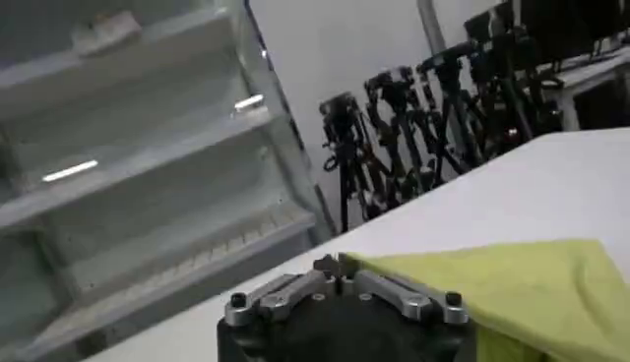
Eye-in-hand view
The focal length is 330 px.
A string stretched from the shelves at [148, 157] to the table at [472, 198] would measure 0.86 metres.
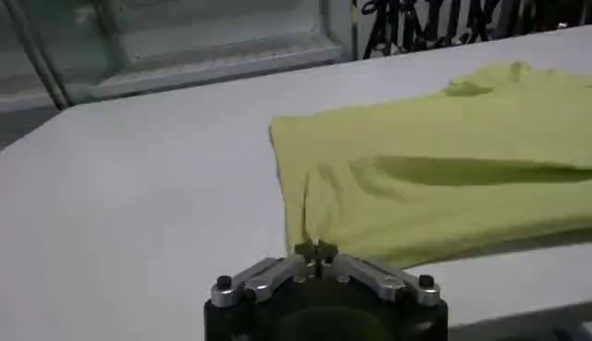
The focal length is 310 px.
A string stretched from the point at [557, 281] to the T-shirt at [435, 157] would measure 0.13 metres.
